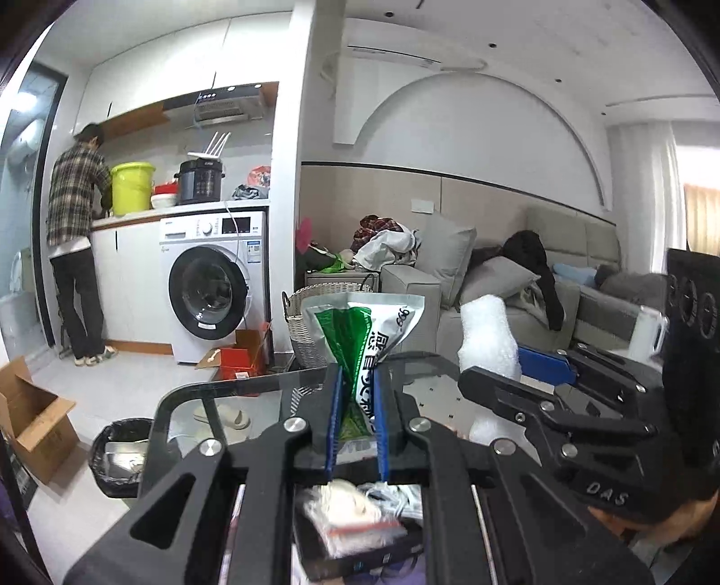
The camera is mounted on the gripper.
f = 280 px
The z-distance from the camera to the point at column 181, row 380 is 1172 mm.
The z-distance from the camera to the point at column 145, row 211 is 1152 mm.
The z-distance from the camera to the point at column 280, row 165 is 1210 mm.
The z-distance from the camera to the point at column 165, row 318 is 1336 mm.
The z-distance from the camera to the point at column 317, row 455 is 72 mm.
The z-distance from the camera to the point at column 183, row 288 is 1222 mm.
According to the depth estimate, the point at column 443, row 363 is 677 mm from the camera.
